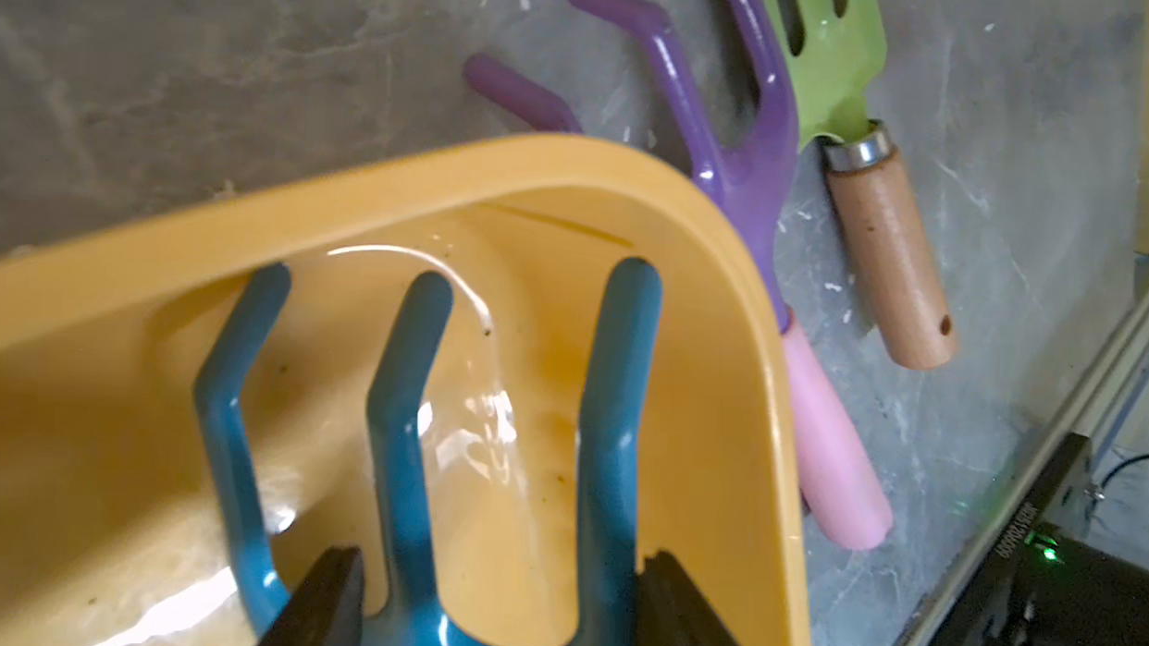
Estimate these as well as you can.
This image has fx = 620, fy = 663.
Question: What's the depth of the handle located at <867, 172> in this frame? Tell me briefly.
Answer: Maybe 20.8 centimetres.

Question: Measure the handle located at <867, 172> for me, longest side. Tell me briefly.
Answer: Somewhere around 8.8 centimetres.

